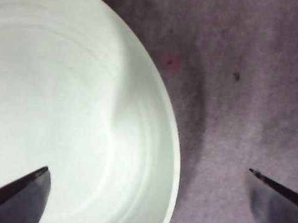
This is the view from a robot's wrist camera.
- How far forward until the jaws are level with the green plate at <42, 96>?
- ~5.5 centimeters
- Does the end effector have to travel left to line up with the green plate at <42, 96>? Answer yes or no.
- yes
